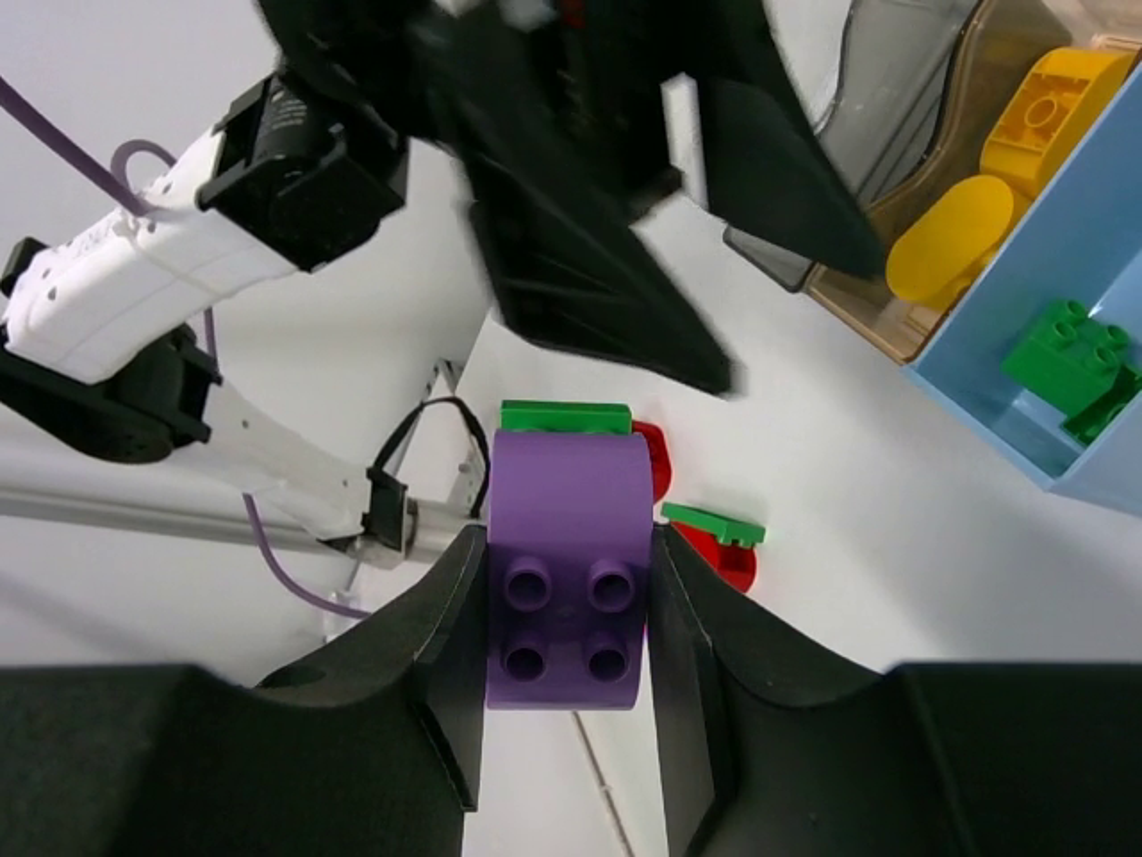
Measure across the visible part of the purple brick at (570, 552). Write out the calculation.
Physical span ≈ 5.5 cm
Opposite edges: (570, 434), (570, 707)
Span in the image = 707 - 434 = 273 px
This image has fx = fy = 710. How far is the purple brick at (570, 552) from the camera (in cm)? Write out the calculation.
Distance from the camera = focal length × physical span / span in the image = 710 × 5.5 / 273 = 14.3 cm
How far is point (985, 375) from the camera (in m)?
0.289
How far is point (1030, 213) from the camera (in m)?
0.247
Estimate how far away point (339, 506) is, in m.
0.612
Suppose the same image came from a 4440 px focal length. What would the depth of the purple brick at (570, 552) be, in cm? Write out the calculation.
Distance from the camera = focal length × physical span / span in the image = 4440 × 5.5 / 273 = 89.5 cm
